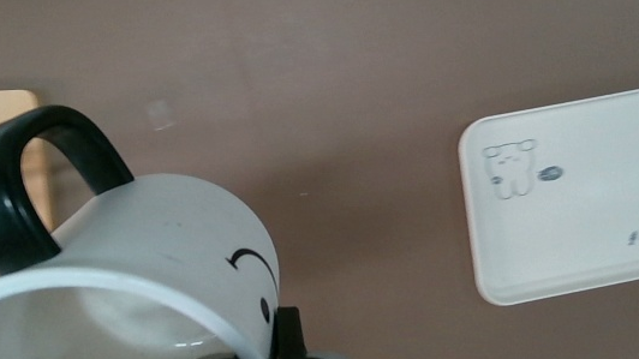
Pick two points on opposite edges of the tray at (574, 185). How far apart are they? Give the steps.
Physical size ≈ 21.9 cm
Edge pixels: (566, 104), (599, 285)
Size in the image = √((599 − 566)² + (285 − 104)²) = 184 px
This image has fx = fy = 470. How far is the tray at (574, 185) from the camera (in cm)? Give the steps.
Depth = focal length × physical size / size in the image = 470 × 21.9 / 184 = 55.9 cm
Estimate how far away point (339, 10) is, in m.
0.491
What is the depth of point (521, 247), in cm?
53.2
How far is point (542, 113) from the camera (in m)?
0.514
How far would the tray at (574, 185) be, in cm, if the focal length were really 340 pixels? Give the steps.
Depth = focal length × physical size / size in the image = 340 × 21.9 / 184 = 40.5 cm
